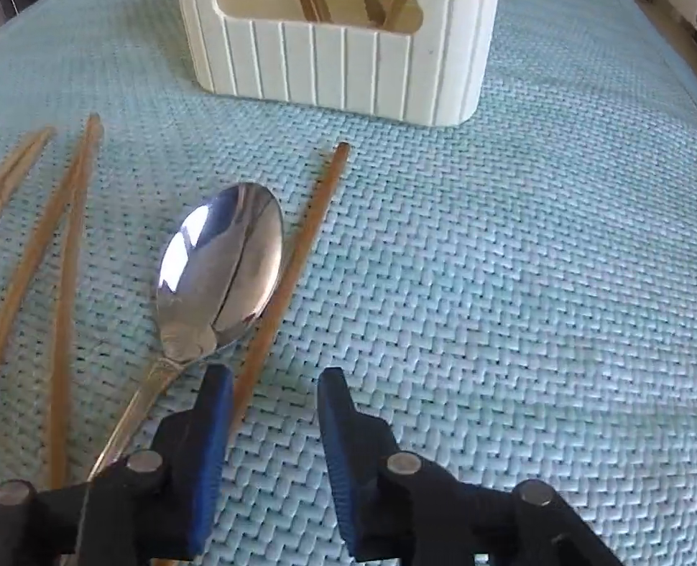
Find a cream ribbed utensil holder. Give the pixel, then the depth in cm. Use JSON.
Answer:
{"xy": [338, 53], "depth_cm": 18.2}

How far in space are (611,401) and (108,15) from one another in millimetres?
456

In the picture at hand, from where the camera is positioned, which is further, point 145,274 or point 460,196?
point 460,196

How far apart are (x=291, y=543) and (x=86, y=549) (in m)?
0.069

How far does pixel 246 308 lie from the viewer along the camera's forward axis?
0.137 metres

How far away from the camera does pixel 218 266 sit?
0.137m

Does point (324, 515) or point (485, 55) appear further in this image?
point (485, 55)

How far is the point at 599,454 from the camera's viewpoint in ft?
0.404

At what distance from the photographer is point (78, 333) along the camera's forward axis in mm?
137

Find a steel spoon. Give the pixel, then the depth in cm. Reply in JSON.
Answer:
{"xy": [223, 261], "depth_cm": 13.8}

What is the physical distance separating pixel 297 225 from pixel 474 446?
0.101 m

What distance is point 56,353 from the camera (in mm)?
131

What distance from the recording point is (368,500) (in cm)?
7.4

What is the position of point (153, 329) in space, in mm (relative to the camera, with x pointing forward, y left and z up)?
(141, 66, -16)

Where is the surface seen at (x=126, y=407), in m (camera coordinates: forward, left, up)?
(0.124, 0.069, -0.041)

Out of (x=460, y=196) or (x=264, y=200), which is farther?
(x=460, y=196)

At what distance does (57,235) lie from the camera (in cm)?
16.2

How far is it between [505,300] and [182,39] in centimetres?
27.3

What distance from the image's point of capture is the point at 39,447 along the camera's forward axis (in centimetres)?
11.1
